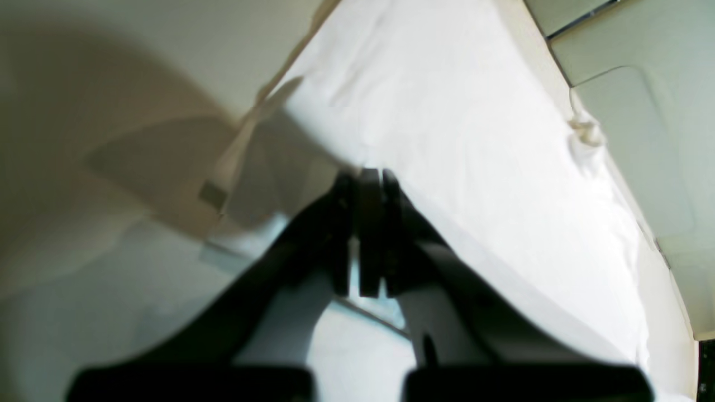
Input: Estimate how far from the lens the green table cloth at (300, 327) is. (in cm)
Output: No green table cloth in view, so I can't say.
